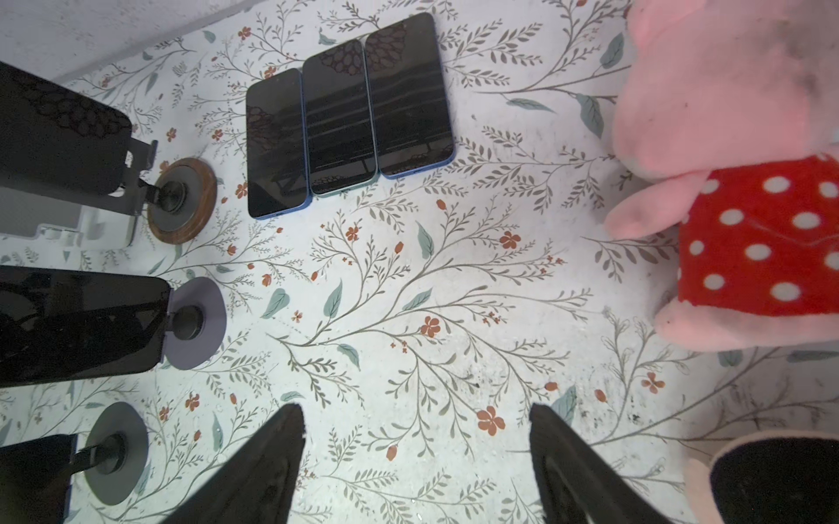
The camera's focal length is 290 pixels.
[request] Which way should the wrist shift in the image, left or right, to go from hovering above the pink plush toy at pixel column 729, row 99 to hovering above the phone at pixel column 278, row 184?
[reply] Left.
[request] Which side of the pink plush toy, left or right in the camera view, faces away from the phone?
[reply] Right.
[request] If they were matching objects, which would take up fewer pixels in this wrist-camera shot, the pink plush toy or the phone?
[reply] The phone.
